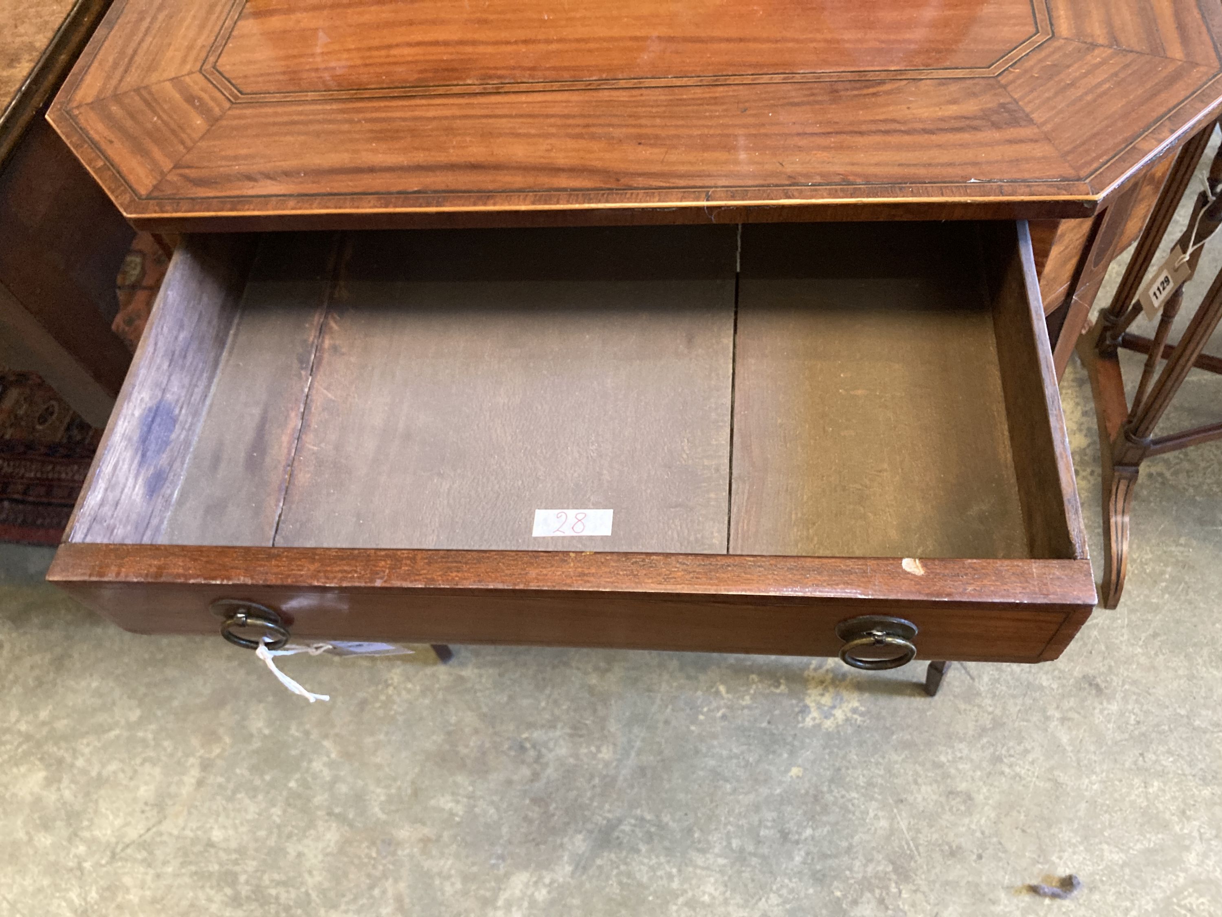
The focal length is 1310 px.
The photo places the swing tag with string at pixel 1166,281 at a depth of eight hundred thirty-nine millimetres.
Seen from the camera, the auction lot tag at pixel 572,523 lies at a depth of six hundred seventy-seven millimetres.
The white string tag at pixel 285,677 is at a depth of six hundred seventy-nine millimetres.
